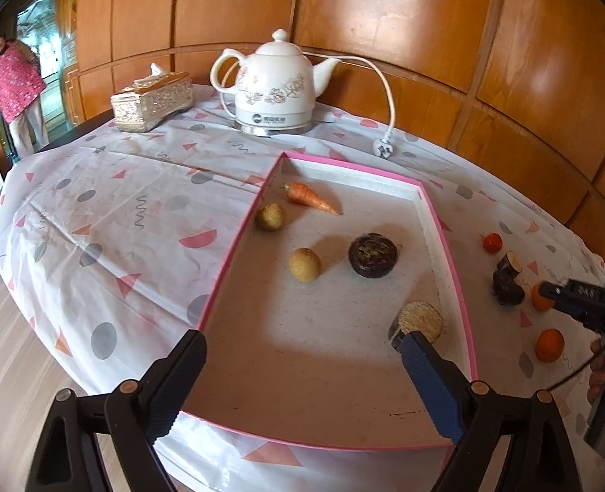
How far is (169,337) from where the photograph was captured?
16.0 cm

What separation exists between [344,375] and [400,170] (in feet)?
1.027

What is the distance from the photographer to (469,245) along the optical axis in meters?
0.287

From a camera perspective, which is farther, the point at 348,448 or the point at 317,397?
the point at 317,397

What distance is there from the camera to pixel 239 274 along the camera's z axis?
0.667 ft

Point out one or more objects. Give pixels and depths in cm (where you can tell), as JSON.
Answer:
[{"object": "round tan-faced slice", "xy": [420, 322], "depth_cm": 16.3}, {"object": "shallow pink-rimmed cardboard tray", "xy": [460, 286]}]

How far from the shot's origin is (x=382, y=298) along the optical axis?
0.206 meters

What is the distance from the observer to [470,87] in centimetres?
35.7

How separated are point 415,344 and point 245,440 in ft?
0.381

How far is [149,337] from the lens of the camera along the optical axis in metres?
0.157

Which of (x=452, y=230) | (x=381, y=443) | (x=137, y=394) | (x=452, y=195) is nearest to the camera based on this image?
(x=137, y=394)

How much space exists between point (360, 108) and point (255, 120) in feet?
0.740

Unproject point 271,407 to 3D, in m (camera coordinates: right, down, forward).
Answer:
(-0.019, 0.099, 0.137)

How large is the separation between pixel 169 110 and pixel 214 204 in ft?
1.220

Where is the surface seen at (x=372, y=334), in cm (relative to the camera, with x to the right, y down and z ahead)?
(5.3, 6.6, 18.2)

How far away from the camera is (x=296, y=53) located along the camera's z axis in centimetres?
35.4

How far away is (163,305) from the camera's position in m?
0.177

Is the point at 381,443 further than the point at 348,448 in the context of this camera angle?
Yes
